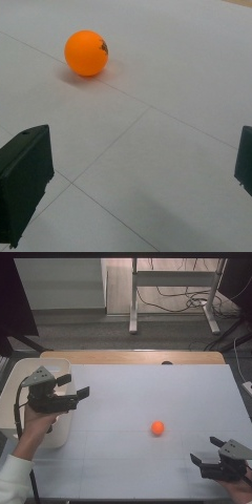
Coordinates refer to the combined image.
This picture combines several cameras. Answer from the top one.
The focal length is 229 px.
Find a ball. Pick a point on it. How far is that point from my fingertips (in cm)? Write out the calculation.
Where the fingertips would meet: at (140, 138), depth ~ 11.2 cm
Ball: at (86, 52), depth ~ 19.6 cm
Ahead = object depth - fingertip depth = 19.6 - 11.2 = 8.4 cm
Right of the fingertips ~ -4.0 cm
Down from the fingertips ~ -6.9 cm
Straight-line distance = sqrt(ahead**2 + right**2 + down**2) = sqrt(8.4**2 + (-4.0)**2 + (-6.9)**2) = 11.6 cm
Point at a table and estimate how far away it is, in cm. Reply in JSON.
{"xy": [215, 79], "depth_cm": 22.5}
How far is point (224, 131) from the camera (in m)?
0.177
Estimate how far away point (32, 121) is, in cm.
17.9
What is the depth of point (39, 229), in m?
0.123
